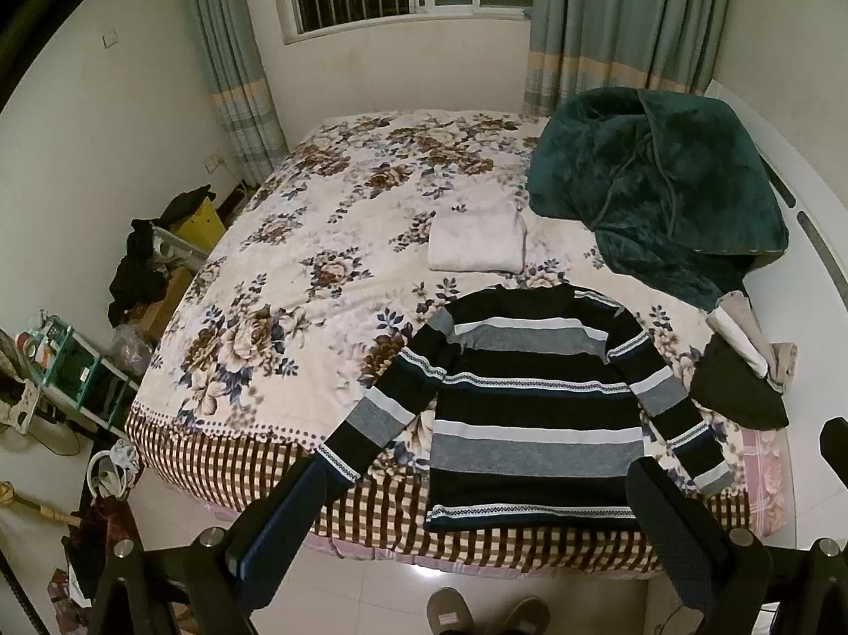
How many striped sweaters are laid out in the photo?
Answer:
There is one striped sweater.
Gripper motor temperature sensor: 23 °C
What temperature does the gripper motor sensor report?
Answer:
23 °C.
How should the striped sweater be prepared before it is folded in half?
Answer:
Smooth it flat and tuck the sleeves inward.
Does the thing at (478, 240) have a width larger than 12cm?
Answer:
yes
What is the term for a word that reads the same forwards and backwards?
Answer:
Such a word is called a palindrome.
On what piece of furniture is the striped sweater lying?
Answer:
On the bed.
